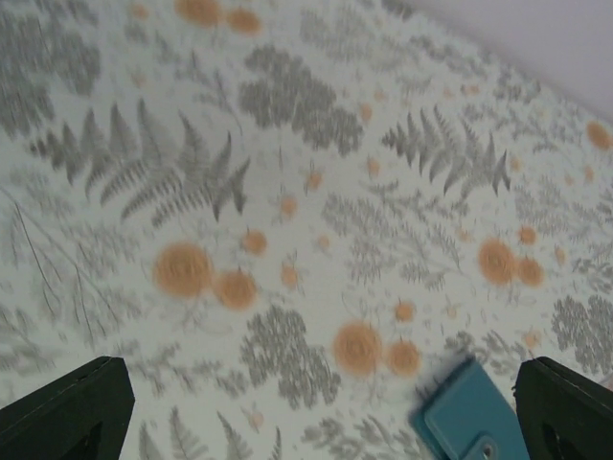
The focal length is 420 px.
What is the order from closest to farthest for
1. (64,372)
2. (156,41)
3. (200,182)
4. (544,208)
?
(64,372), (200,182), (156,41), (544,208)

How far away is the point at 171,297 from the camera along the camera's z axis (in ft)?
0.96

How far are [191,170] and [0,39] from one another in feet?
0.54

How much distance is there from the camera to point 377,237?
0.36 metres

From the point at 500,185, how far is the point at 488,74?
144 mm

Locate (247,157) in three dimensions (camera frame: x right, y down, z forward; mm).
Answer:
(-48, -60, 344)

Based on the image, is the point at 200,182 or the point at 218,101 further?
the point at 218,101

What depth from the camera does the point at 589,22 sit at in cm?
43.3

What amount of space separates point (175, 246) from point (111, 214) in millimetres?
50

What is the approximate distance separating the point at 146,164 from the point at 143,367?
14.6 centimetres

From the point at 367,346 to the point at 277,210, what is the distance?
13.0cm

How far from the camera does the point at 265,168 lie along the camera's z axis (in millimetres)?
347

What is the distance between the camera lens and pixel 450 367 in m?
0.35

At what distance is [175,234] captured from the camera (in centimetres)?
30.6

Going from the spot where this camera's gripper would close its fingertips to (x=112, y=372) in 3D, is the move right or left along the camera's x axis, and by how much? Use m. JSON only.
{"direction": "left", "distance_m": 0.045}

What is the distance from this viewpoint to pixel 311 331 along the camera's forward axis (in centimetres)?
31.7

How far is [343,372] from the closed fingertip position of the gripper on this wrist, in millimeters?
234

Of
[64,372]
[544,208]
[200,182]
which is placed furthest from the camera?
[544,208]

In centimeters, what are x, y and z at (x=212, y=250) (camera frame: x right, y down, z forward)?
(-7.0, 1.5, 31.1)

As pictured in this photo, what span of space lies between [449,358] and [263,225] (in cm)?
19.3

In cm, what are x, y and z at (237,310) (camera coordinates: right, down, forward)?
(-5.1, 5.9, 30.4)

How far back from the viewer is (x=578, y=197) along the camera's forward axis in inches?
18.30

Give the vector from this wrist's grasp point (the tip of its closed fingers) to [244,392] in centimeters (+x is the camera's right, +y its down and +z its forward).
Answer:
(-4.7, 7.9, 19.4)

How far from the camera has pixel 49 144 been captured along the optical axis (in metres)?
0.30

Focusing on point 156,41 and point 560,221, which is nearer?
point 156,41

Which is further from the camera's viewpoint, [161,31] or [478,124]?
[478,124]

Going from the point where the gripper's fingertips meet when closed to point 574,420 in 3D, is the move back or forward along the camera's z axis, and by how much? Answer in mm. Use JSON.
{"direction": "back", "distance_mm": 24}
